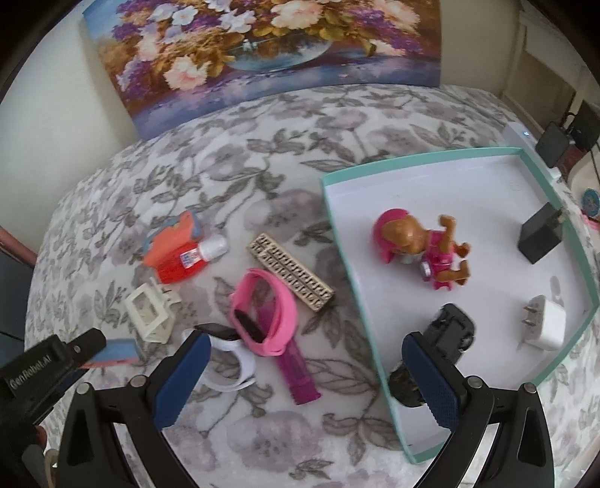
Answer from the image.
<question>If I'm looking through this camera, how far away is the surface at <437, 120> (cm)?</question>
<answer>About 23.8 centimeters</answer>
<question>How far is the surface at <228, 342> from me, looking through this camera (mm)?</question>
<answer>About 146 millimeters</answer>
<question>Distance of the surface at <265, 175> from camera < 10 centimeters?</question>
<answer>No</answer>
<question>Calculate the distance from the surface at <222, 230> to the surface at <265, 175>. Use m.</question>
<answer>About 0.075 meters</answer>
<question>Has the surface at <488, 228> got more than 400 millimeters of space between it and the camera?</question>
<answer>No</answer>
